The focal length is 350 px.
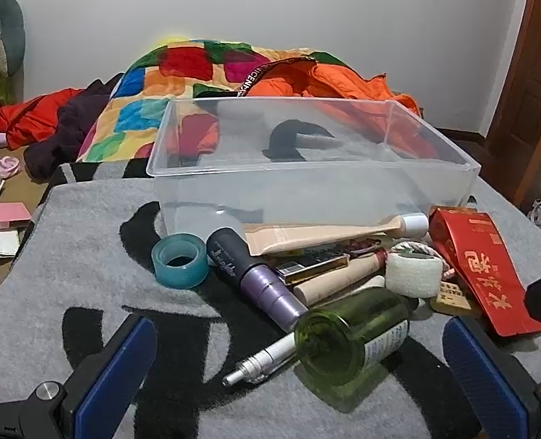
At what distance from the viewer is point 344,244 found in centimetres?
24.1

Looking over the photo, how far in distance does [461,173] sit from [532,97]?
7.331 feet

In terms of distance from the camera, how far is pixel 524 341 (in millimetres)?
188

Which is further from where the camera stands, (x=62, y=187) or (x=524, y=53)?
(x=524, y=53)

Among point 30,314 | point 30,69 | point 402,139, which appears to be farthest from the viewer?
point 30,69

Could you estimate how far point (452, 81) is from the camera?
78.54 inches

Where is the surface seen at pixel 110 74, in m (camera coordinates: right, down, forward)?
(-0.882, -0.776, 1.618)

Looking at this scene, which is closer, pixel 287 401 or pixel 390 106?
pixel 287 401

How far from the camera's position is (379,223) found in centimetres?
26.5

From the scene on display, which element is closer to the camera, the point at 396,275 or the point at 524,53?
the point at 396,275

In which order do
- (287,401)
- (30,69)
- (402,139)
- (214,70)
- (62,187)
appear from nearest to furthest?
1. (287,401)
2. (62,187)
3. (402,139)
4. (214,70)
5. (30,69)

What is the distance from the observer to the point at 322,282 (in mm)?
221

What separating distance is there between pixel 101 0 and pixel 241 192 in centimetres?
177.2

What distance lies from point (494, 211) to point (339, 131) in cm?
20.2

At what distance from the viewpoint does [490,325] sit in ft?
0.63

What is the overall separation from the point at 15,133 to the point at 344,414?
49.86 inches

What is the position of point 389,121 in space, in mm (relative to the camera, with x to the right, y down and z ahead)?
(141, -117, 385)

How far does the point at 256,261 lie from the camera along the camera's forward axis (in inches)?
8.63

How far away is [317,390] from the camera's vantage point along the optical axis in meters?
0.17

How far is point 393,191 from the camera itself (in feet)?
0.83

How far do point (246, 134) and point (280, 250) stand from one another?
7.27 inches

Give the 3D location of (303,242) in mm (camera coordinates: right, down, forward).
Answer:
(22, 16, 232)

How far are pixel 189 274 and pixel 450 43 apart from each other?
2302 mm
